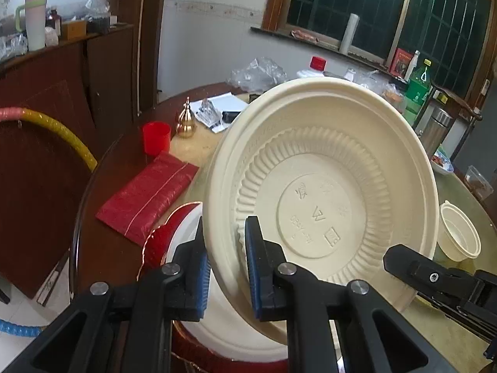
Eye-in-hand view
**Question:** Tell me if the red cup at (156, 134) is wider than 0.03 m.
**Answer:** Yes.

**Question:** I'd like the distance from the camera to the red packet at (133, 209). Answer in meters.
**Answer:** 0.310 m.

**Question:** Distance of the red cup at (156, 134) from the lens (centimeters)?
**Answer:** 43.6 cm.

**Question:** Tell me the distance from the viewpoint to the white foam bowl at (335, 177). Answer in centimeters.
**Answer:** 15.0 cm.

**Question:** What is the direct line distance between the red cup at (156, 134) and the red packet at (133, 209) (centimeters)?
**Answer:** 17.3 cm.

